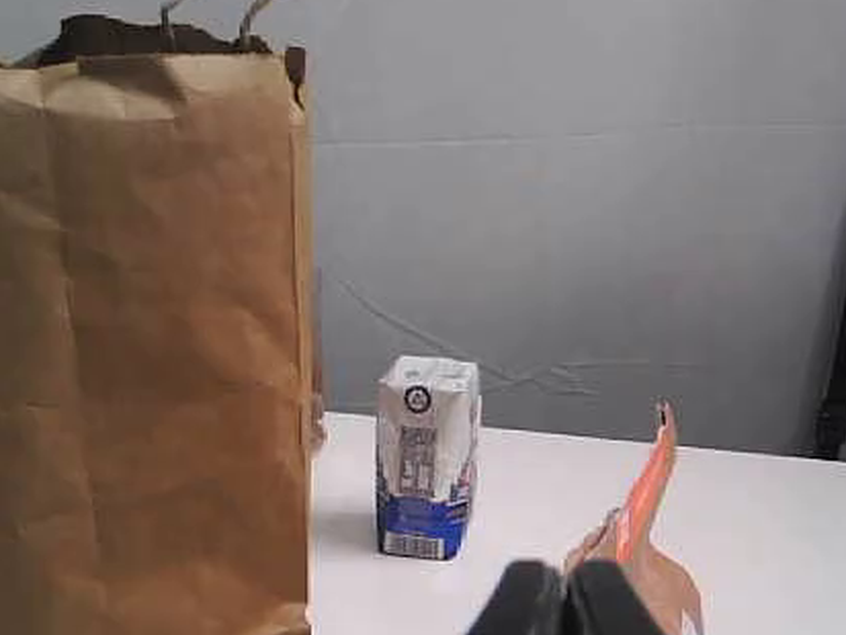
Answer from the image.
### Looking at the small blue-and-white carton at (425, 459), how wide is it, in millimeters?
51

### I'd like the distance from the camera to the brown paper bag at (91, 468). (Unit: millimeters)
293

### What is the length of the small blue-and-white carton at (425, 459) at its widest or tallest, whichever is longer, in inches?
4.2

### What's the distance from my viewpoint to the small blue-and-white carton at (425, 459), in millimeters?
509

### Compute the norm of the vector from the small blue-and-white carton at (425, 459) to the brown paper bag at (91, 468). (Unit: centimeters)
22.7

